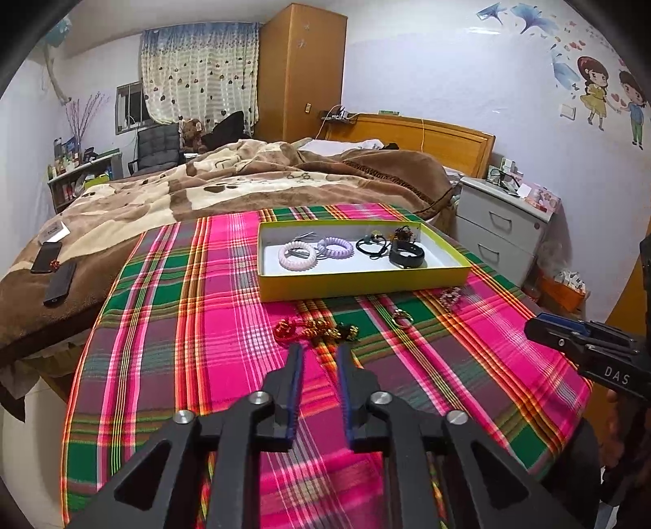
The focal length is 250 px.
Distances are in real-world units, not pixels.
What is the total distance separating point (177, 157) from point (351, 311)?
7.991 ft

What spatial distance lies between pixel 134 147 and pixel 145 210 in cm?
201.1

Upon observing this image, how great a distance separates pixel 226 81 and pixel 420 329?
290.9cm

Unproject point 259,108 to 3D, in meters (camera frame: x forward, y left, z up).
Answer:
(2.054, 0.651, 1.825)

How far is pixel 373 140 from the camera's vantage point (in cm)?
154.2

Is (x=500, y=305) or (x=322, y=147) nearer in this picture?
(x=500, y=305)

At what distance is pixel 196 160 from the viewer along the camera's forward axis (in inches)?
47.56

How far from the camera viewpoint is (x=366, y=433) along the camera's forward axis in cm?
6.7

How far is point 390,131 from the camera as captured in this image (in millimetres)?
1461

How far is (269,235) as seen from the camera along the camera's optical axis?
37.2cm

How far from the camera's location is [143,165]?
172.4cm

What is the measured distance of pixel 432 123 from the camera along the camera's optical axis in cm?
118.8

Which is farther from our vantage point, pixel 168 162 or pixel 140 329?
pixel 168 162

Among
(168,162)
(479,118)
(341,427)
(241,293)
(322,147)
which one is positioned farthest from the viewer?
(168,162)

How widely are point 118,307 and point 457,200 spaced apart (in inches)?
44.06

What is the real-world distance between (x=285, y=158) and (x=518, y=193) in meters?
1.213

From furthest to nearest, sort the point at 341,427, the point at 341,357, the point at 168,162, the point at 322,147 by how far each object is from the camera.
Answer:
the point at 168,162, the point at 322,147, the point at 341,427, the point at 341,357

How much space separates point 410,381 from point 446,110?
1.649m

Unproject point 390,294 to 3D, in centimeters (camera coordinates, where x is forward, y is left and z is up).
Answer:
(29.3, -8.1, -1.2)

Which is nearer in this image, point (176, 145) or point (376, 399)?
point (376, 399)

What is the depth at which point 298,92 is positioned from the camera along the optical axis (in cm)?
163.7

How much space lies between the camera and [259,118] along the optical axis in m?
2.117

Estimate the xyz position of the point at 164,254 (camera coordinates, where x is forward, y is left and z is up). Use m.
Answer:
(0.339, 0.252, 0.048)
